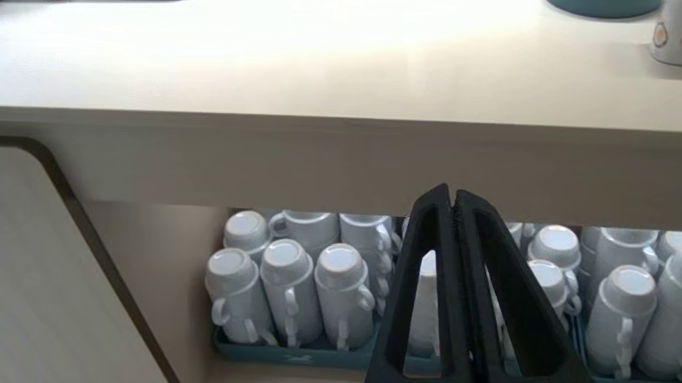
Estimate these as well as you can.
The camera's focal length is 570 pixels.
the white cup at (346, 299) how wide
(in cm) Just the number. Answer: 7.3
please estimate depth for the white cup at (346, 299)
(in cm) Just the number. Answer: 77.2
